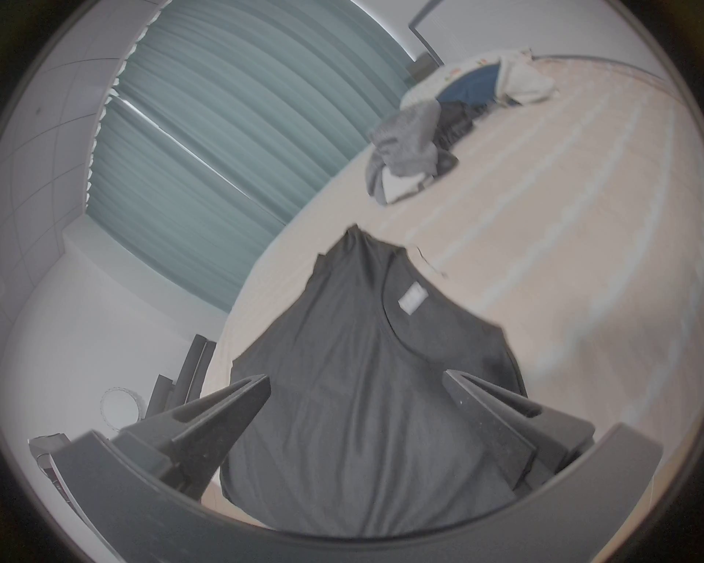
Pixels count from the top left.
front-most of the spot at (395, 288), the spot at (496, 312)	the spot at (496, 312)
range to the spot at (303, 431)	20.5 centimeters
the spot at (440, 215) distance to camera	25.2 centimeters
the spot at (410, 246) camera depth	26.2 centimeters
the spot at (410, 246) to the spot at (395, 288) straight line	7.2 centimeters
